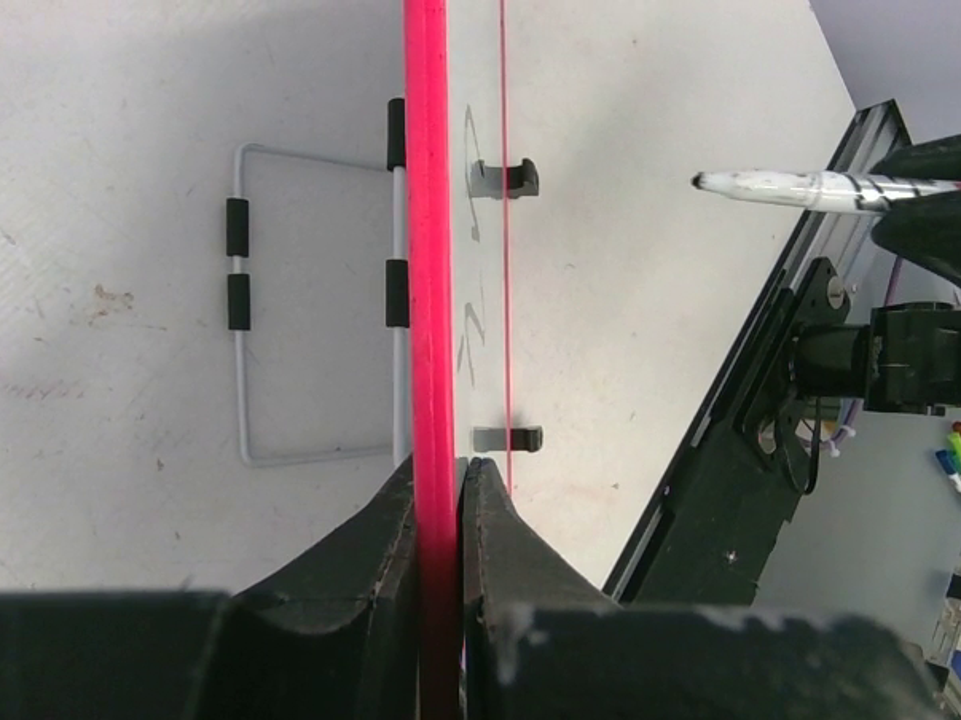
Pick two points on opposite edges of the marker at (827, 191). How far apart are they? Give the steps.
Physical size ≈ 5.5 cm
Opposite edges: (693, 185), (921, 196)
Size in the image = √((921 − 693)² + (196 − 185)²) = 228 px
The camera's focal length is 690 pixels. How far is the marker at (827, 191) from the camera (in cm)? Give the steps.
Distance from the camera = focal length × physical size ÷ size in the image = 690 × 5.5 ÷ 228 = 16.6 cm
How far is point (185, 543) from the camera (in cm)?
31.5
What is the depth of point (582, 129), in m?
0.449
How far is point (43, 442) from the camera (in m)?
0.280
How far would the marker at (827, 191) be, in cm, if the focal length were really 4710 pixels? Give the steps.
Distance from the camera = focal length × physical size ÷ size in the image = 4710 × 5.5 ÷ 228 = 113.6 cm
